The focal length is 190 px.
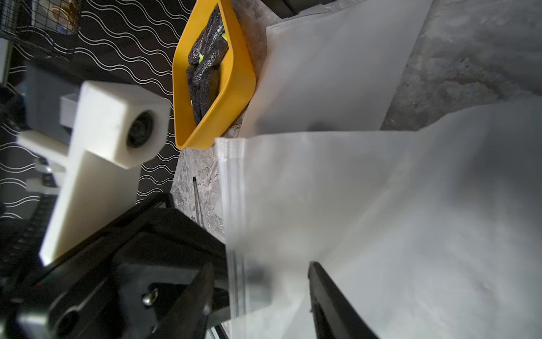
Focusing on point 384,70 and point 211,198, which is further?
point 211,198

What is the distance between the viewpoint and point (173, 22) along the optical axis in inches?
22.87

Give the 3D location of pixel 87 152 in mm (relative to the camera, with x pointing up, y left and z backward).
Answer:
(6, 79, -85)

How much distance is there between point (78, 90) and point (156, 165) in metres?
0.617

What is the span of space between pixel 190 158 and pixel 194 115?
0.124 meters

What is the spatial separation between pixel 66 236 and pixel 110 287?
0.101ft

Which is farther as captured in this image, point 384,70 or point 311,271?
point 384,70

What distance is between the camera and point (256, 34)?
396mm

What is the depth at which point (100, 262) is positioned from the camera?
8.7cm

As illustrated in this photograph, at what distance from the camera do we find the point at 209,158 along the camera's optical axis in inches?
18.23

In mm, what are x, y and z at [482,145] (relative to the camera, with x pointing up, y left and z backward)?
(15, -172, -148)

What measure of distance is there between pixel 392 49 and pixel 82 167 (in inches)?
10.84

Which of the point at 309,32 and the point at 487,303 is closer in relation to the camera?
the point at 487,303

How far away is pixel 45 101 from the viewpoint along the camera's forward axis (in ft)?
0.270

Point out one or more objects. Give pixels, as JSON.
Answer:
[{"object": "zipper strip", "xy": [233, 205]}]

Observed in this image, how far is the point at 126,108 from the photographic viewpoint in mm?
80

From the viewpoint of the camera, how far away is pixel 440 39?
0.176 meters

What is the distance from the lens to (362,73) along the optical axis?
220mm
